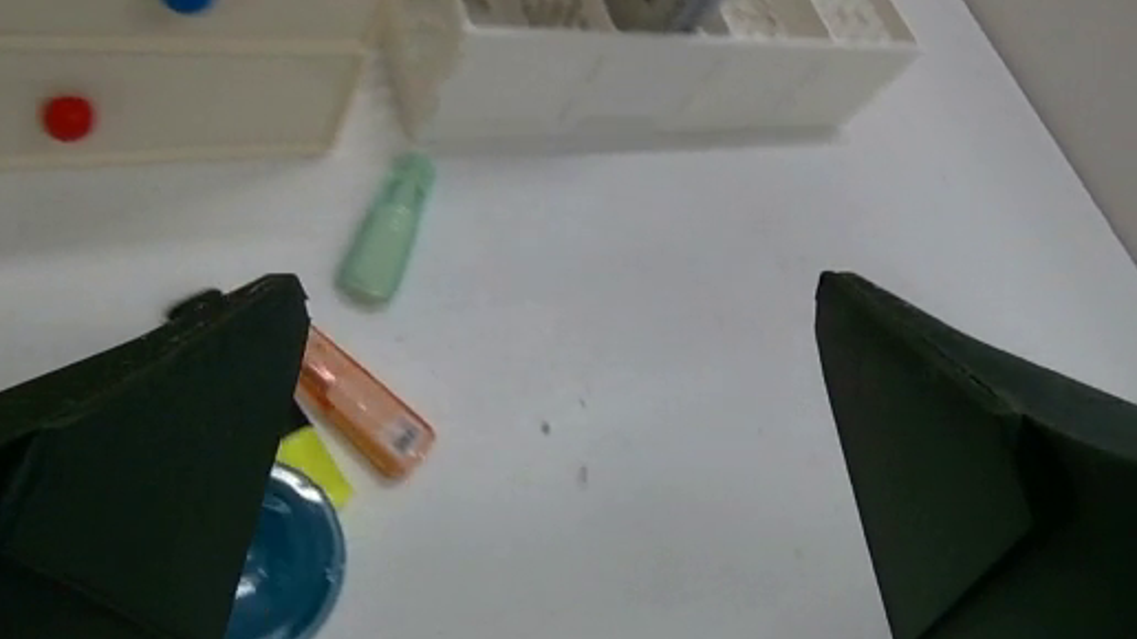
Regarding the picture, is the green tube down or up from the yellow scrap?
(A) up
(B) down
(A) up
To land on the blue dish at column 272, row 571, should the green tube move up or down on screen?
(A) up
(B) down
(B) down
which way would the yellow scrap have to go, left or right, to be in the middle of the frame horizontally?
(A) left
(B) right
(B) right
I need to know whether the green tube is too wide for fingers that open to 2 inches. Is it?
(A) Yes
(B) No
(B) No
Does the green tube have to shift right or left so it's in the horizontal middle of the photo?
(A) left
(B) right
(B) right
camera-relative depth of the blue dish at column 272, row 571 versus the green tube: farther or closer?
(A) farther
(B) closer
(B) closer
